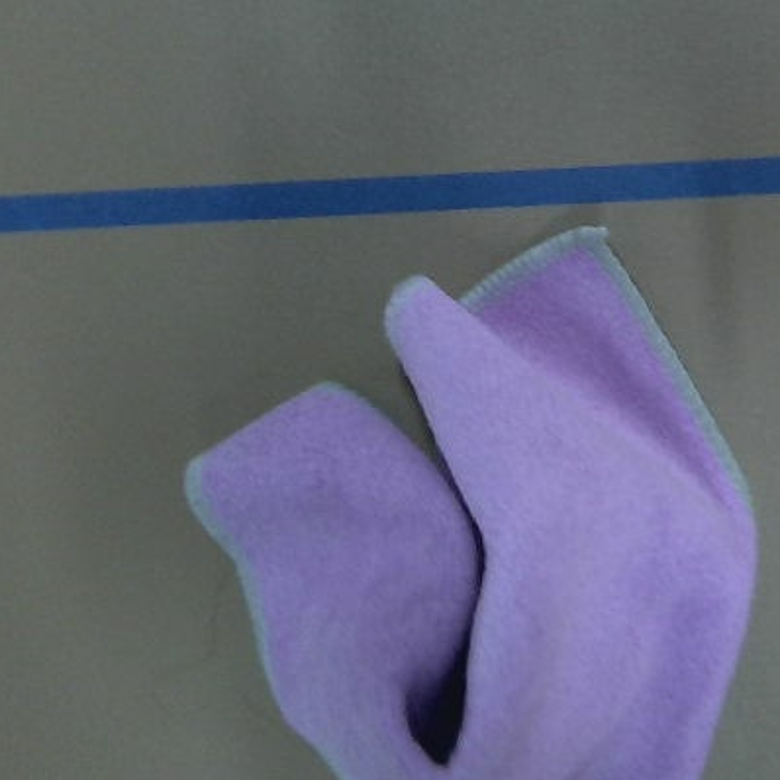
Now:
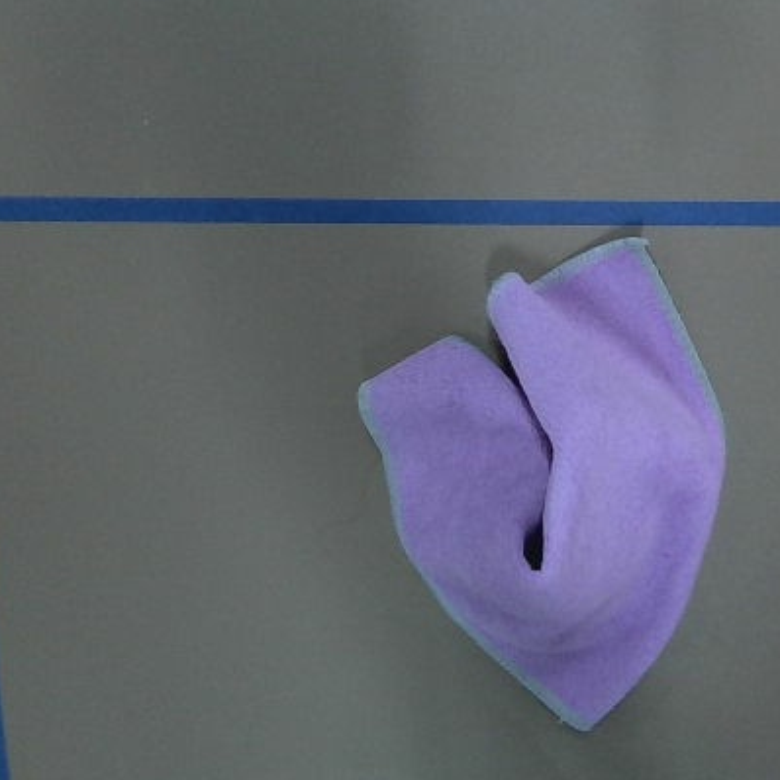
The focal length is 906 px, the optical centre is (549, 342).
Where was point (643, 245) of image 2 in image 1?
[602, 238]
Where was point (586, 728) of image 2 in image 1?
out of view
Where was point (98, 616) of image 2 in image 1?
out of view
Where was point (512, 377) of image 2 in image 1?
[421, 437]
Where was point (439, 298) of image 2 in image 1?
[307, 328]
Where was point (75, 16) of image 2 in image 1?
out of view
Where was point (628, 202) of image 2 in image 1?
[573, 171]
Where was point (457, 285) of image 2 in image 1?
[332, 306]
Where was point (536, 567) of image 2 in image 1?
[436, 757]
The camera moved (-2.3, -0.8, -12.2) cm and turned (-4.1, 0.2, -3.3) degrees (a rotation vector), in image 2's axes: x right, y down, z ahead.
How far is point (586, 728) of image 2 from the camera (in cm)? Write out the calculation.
Same point in image 1: out of view, so can't triangulate
Estimated depth ≈ 40.3 cm
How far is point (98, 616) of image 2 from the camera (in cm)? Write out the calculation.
Same point in image 1: out of view, so can't triangulate
Estimated depth ≈ 40.5 cm
